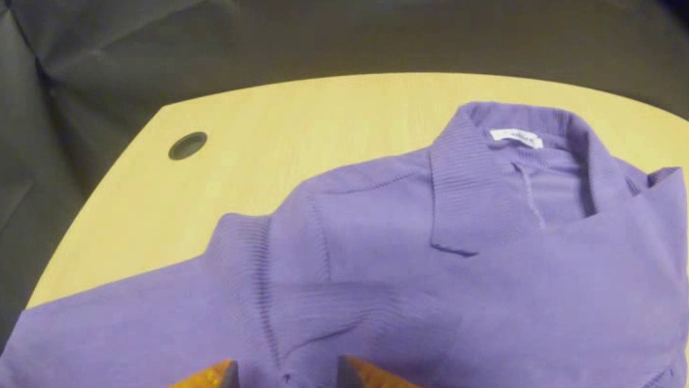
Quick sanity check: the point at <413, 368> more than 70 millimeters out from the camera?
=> yes
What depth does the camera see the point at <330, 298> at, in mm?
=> 156
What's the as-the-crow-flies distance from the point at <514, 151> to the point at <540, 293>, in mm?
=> 141
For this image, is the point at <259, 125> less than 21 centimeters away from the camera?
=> no
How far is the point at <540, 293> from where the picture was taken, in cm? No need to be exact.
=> 14
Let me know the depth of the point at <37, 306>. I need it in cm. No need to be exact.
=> 17
